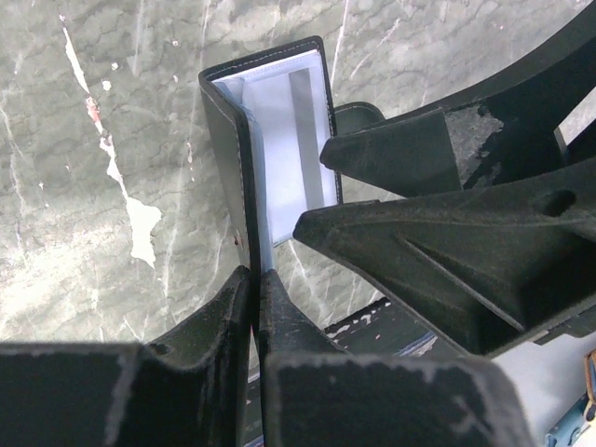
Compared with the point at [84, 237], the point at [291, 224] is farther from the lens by 4.5 centimeters.
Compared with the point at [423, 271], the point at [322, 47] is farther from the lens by 6.1 centimeters.
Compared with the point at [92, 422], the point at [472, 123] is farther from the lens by 13.1 centimeters.
